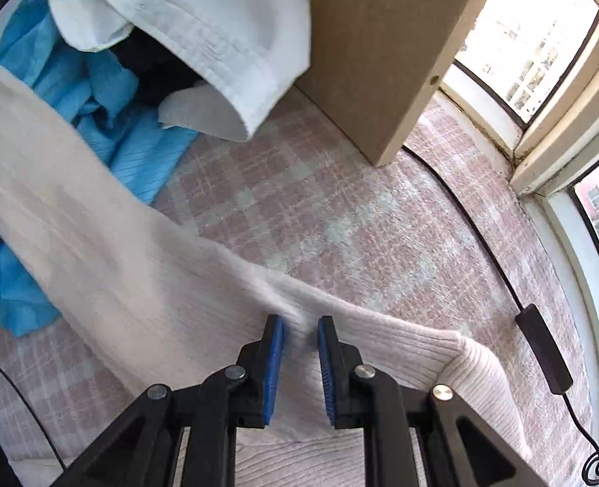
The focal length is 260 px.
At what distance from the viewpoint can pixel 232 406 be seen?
0.07m

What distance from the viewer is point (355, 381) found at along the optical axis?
74 mm

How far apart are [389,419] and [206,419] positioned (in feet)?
0.17

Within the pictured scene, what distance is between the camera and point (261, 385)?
0.08 m

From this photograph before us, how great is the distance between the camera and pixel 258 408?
6.8 centimetres

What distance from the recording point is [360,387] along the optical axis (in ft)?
0.24

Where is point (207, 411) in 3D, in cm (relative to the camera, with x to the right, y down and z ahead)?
(-2.7, 4.9, 6.0)

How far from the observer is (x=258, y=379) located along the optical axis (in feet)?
0.25

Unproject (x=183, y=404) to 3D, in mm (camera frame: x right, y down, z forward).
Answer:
(-36, 48, 61)

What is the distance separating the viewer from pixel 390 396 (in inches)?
2.58

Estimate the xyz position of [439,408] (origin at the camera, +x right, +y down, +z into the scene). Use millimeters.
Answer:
(43, 50, 58)

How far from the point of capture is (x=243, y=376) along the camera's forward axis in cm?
7.7

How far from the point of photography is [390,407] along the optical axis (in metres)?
0.06
